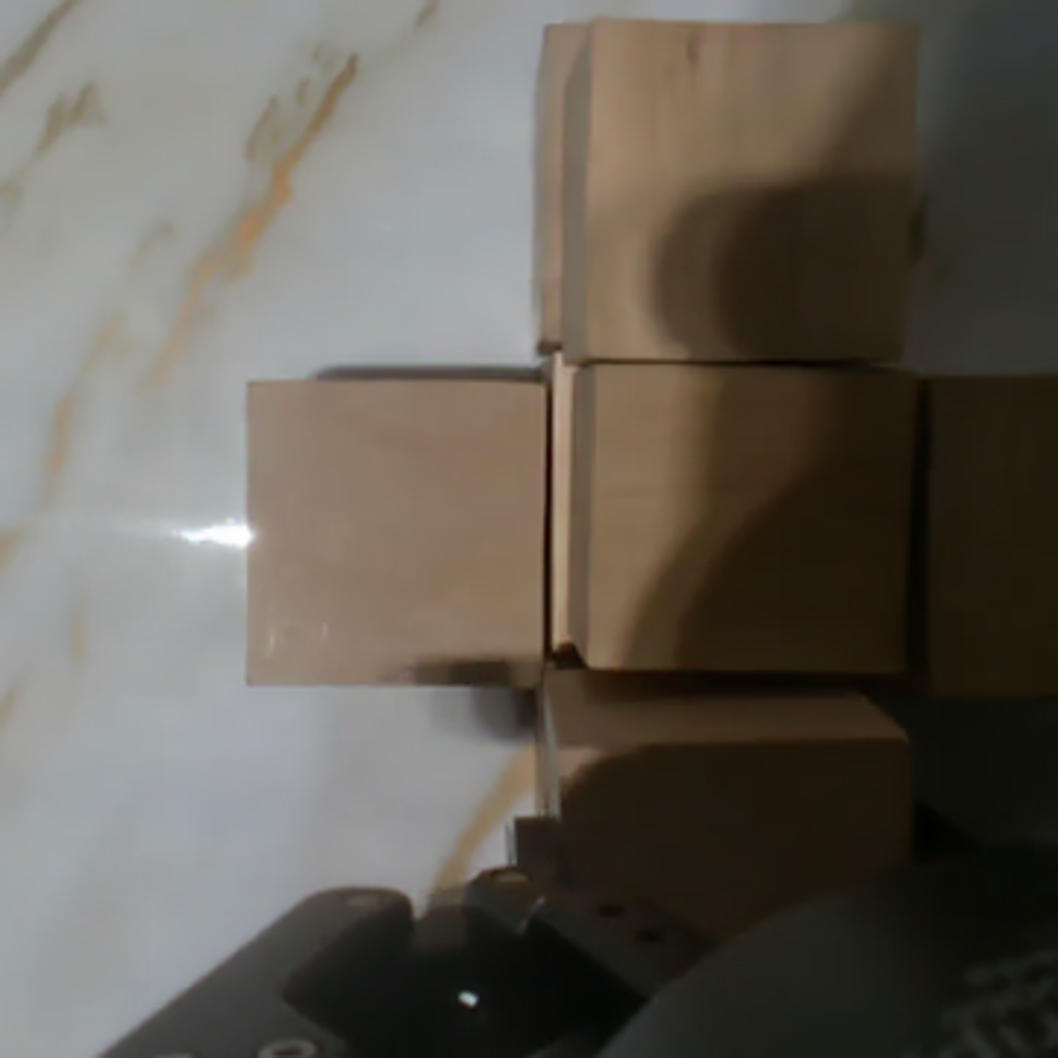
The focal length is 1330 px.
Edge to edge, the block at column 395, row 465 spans 55mm.
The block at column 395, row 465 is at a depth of 250mm.
